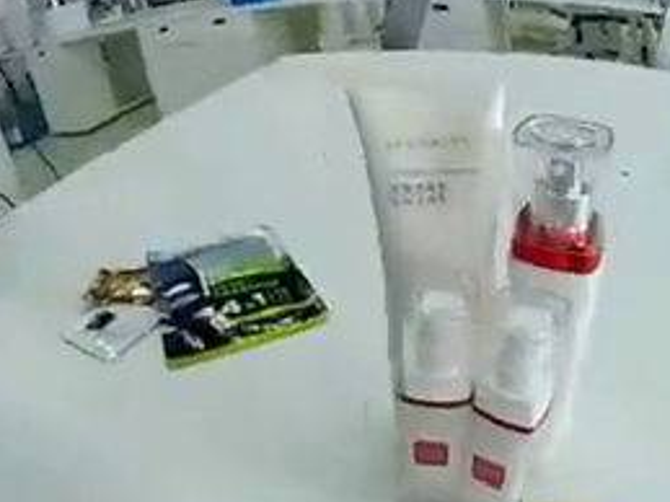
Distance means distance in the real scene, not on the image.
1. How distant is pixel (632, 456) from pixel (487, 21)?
Just about 228.0cm.
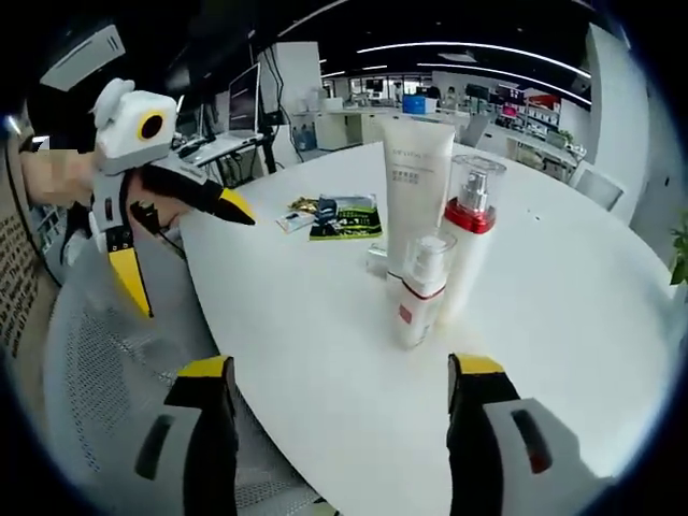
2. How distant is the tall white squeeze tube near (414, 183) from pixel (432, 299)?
Just about 9.2cm.
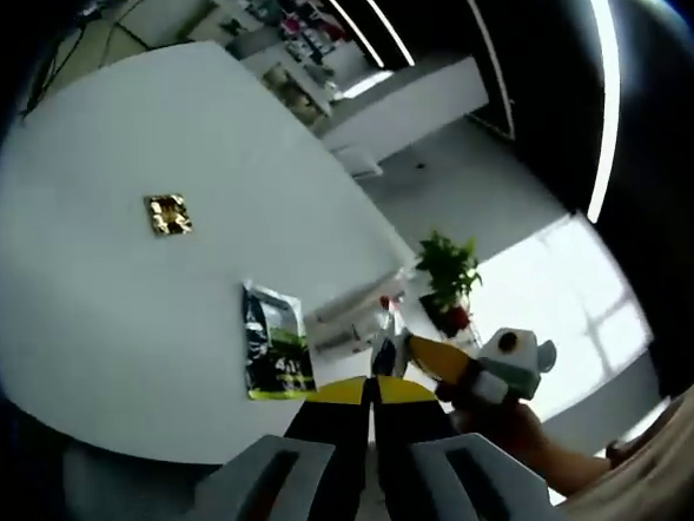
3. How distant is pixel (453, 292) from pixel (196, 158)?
Just about 108.2cm.
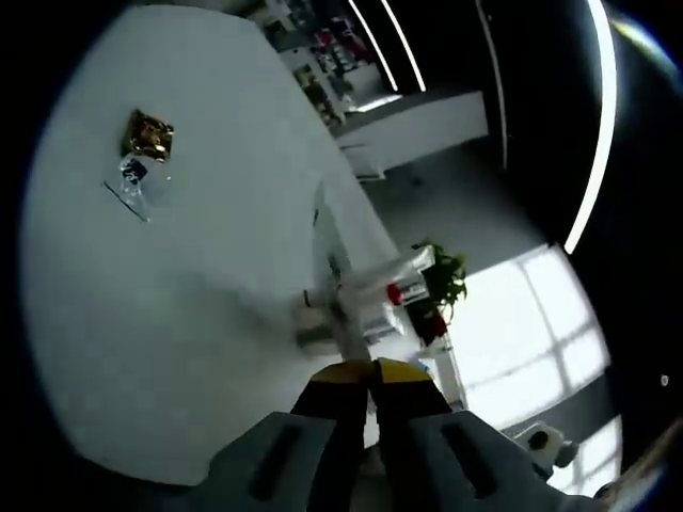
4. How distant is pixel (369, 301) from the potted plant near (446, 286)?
Just about 84.7cm.
